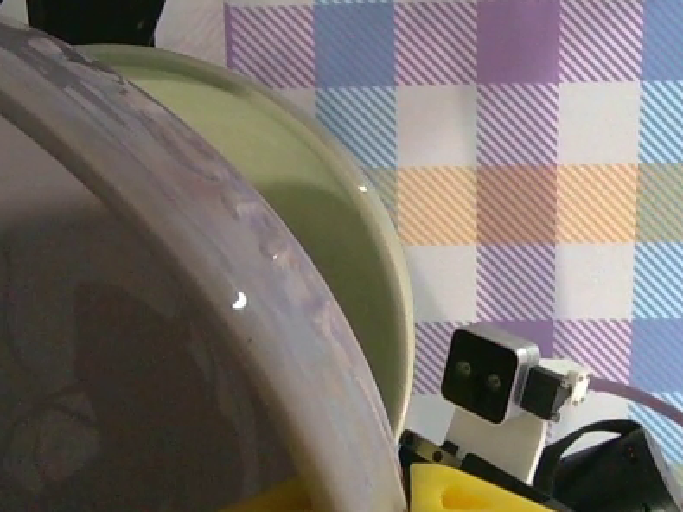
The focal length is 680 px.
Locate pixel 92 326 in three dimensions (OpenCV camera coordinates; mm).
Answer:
(-44, 12, 122)

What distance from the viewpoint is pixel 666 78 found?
2.314 ft

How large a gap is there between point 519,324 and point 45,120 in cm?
74.7

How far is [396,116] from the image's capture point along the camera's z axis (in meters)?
0.74

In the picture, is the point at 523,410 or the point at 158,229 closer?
the point at 158,229

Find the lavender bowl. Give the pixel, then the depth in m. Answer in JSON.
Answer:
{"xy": [56, 350], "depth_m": 0.126}

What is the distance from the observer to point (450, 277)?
0.77 metres

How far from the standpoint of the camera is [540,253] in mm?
751

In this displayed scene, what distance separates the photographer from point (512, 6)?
2.328ft

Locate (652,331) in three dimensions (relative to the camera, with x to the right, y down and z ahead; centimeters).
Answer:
(35.3, 8.5, 75.3)

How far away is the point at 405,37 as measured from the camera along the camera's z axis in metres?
0.73

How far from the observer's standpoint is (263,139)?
0.21 meters

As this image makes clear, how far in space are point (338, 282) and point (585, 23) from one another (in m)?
0.61

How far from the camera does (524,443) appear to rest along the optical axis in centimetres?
34.8

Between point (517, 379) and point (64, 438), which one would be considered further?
point (517, 379)

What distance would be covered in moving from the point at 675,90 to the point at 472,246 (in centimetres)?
27.3

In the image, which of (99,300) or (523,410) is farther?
(523,410)

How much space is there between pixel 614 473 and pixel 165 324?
13.00 inches
